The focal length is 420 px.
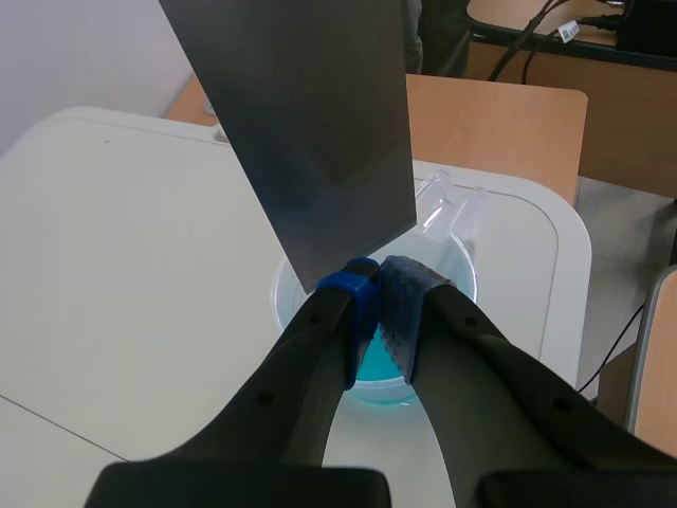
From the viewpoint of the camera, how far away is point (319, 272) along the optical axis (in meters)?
0.152

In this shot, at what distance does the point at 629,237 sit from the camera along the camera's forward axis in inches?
47.73

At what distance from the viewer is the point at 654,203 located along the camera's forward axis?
4.086 ft

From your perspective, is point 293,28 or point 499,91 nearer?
point 293,28

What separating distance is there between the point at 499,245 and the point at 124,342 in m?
0.274

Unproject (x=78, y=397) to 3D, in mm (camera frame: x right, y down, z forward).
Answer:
(-181, 93, 283)

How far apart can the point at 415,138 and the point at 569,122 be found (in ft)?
0.757

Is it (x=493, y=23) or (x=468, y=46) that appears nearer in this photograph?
(x=493, y=23)

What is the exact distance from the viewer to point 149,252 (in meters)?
0.335

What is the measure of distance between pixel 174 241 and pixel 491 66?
73.8 centimetres

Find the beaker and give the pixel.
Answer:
(457,270)

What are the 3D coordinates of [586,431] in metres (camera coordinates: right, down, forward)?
(0.036, 0.025, 0.060)

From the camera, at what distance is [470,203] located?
0.303 m

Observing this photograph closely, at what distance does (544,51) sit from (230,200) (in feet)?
2.269

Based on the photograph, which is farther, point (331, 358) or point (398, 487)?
point (398, 487)

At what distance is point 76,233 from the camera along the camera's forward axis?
1.179ft

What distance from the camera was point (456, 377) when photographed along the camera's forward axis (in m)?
0.087

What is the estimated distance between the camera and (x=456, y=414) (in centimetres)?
8.9
